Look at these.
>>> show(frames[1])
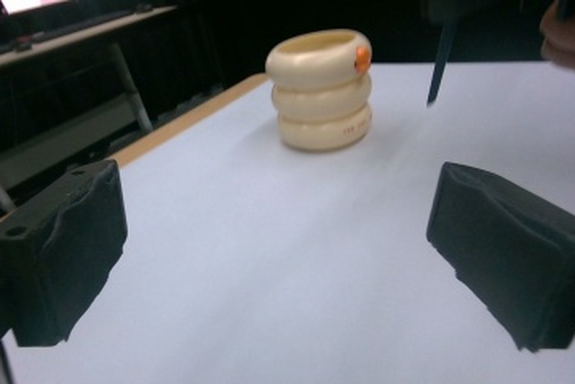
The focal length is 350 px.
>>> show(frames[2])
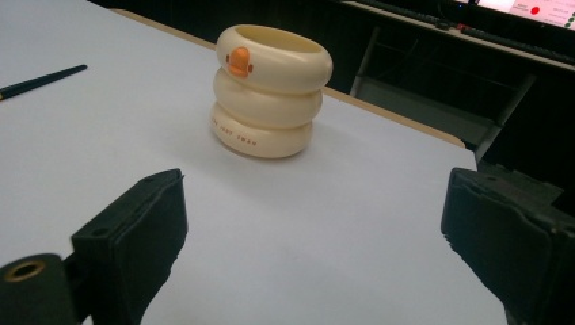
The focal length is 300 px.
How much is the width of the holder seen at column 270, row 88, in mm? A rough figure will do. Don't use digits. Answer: ninety-nine millimetres
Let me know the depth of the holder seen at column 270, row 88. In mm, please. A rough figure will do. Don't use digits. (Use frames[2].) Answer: two hundred thirty-three millimetres
